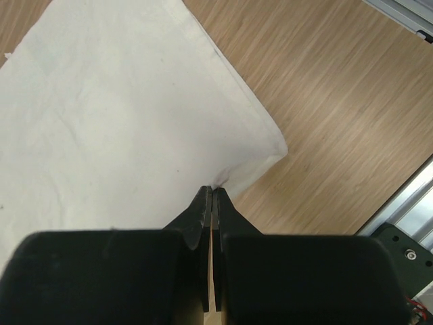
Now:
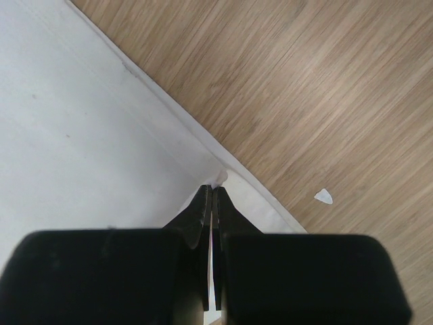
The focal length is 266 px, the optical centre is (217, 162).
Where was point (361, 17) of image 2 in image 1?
[270, 26]
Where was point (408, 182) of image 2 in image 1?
[315, 114]
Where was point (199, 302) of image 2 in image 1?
on the gripper
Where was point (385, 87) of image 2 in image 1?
[289, 59]
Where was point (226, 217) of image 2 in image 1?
on the gripper
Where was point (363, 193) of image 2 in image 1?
[288, 123]
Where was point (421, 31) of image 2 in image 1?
[302, 29]
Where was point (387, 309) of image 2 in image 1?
on the gripper
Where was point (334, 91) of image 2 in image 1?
[262, 64]
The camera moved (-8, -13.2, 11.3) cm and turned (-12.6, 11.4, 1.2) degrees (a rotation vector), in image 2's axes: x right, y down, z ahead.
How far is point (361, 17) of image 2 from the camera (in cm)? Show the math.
Match in image 1: (270, 26)
Lens distortion: small
Without the rotation = (270, 26) rotated by (12.6, -11.4, -1.2) degrees = (216, -55)
Disparity in x = 216 - 361 = -145 px
Pixels from centre = 216 - 217 = -1 px
Depth = (focal length * move right - pixels from centre * move ahead) / disparity = (266 * (-8) - (-1) * 11.3) / (-145) = (-2128 - (-11.3)) / (-145) = -2116.7 / (-145) = 14.6 cm
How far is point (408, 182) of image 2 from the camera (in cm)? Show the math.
Match in image 1: (315, 114)
Lens distortion: small
Without the rotation = (315, 114) rotated by (12.6, -11.4, -1.2) degrees = (261, 53)
Disparity in x = 261 - 408 = -147 px
Pixels from centre = 261 - 217 = 44 px
Depth = (focal length * move right - pixels from centre * move ahead) / disparity = (266 * (-8) - 44 * 11.3) / (-147) = (-2128 - 497.2) / (-147) = -2625.2 / (-147) = 17.9 cm
